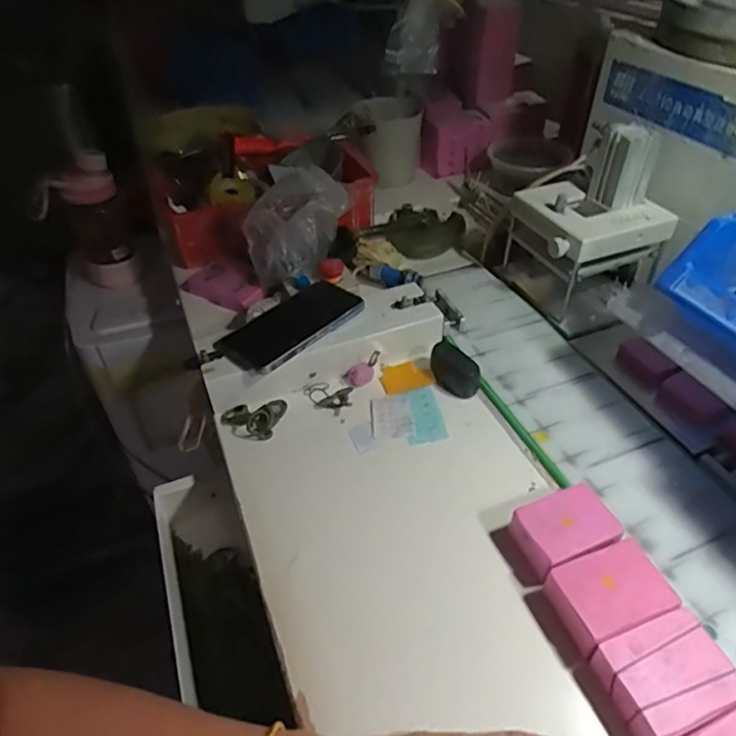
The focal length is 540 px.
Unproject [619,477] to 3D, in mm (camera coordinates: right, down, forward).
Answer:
(216, 94, 466)

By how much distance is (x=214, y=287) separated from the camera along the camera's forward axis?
69.3 cm

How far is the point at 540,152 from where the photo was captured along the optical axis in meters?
0.90

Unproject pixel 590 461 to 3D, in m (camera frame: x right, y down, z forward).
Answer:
(0.196, 0.082, 0.479)

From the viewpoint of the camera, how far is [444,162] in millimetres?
926

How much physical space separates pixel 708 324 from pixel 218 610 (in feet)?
1.61

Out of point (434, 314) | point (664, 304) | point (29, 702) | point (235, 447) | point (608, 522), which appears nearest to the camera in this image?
point (29, 702)

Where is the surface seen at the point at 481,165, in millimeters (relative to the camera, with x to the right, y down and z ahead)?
(201, -359, 970)

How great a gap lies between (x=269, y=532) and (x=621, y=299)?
369 mm

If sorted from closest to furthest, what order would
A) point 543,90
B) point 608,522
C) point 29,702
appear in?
point 29,702 → point 608,522 → point 543,90

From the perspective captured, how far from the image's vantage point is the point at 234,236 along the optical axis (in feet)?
2.53

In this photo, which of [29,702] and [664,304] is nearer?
[29,702]

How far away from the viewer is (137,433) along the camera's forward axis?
86.6cm

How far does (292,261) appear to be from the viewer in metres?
0.64

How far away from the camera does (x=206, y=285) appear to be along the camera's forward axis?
2.272 feet

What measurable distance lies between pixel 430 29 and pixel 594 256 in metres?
0.69

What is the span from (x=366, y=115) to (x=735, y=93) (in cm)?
55.5

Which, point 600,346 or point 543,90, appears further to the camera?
point 543,90

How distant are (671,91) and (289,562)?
607mm

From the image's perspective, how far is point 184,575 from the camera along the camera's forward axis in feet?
1.74

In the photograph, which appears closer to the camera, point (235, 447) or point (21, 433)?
point (235, 447)

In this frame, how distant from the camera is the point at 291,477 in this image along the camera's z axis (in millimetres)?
484

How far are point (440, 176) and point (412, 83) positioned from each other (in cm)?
26.8
